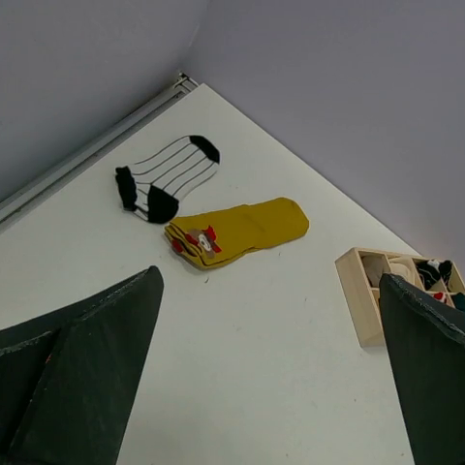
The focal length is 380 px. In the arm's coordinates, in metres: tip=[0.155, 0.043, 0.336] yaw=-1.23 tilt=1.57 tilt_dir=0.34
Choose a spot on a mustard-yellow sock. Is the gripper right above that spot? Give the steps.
Mustard-yellow sock: pixel (239, 232)
Where the gripper would land: (92, 433)
Offset right in the picture ≈ 0.123 m
Offset up in the picture ≈ 0.298 m
Picture right, in the arm's axes = (cos(yaw), sin(yaw)) = (cos(-1.23), sin(-1.23)) = (0.334, -0.942)
Picture up, in the arm's axes = (-sin(yaw), cos(yaw)) = (0.942, 0.334)
Move = offset right · picture right + offset up · picture up = 0.123 · (0.334, -0.942) + 0.298 · (0.942, 0.334) = (0.322, -0.016) m
Goal = tip + move = (0.155, 0.043) + (0.322, -0.016) = (0.477, 0.027) m
Distance to move = √(0.322² + (-0.016)²) = 0.322 m
Lined up (within 0.02 m)? 0.322 ≥ 0.02, so no
